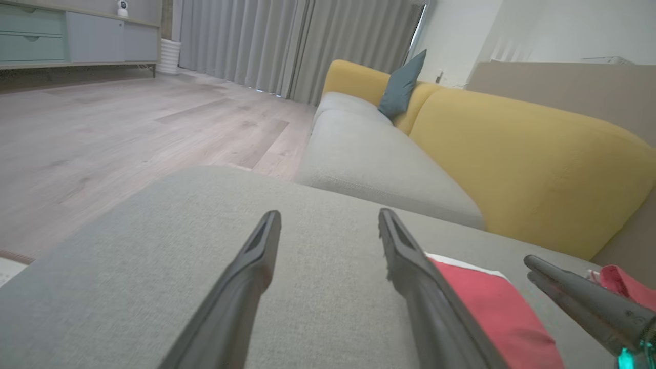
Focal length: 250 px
> Estimate the camera's range to the surface at column 433, row 248.
Options: 1.3 feet | 0.6 feet
1.3 feet
> Which lies at the greater depth: the surface at column 538, row 250 or the surface at column 361, row 50?
Options: the surface at column 361, row 50 | the surface at column 538, row 250
the surface at column 361, row 50
> The surface at column 478, row 88 is how far from the surface at column 503, row 104?
Options: 11.3 feet | 23.0 feet | 2.7 feet | 5.5 feet
2.7 feet
> When you look at this picture and think about how far things are from the camera, which would you say is nearer, the surface at column 81, row 78 or the surface at column 478, row 88?
Options: the surface at column 81, row 78 | the surface at column 478, row 88
the surface at column 478, row 88
> Depth of the surface at column 475, row 70 from the viewer?
Options: 17.0 feet | 5.5 feet | 3.2 feet | 9.7 feet
5.5 feet
